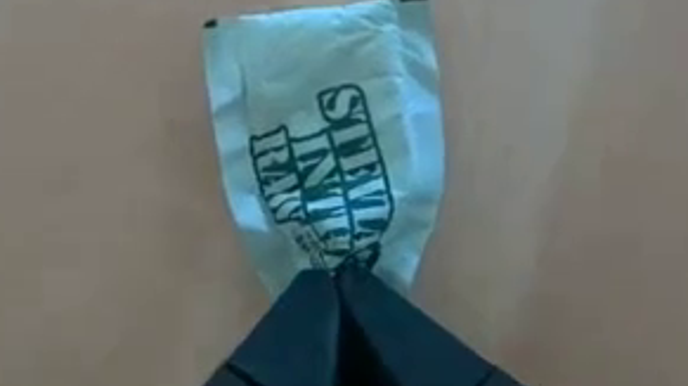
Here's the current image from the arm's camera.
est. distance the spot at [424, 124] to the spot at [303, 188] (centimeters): 1.8
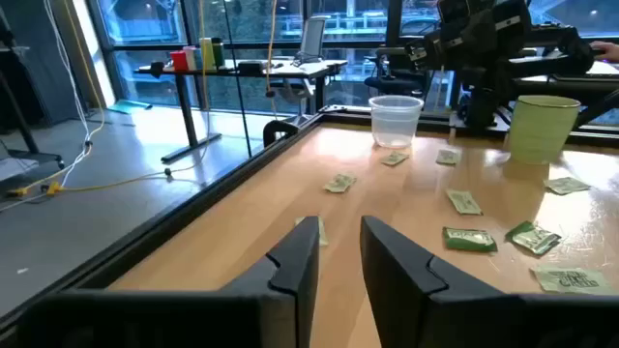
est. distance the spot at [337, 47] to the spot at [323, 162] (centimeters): 293.6
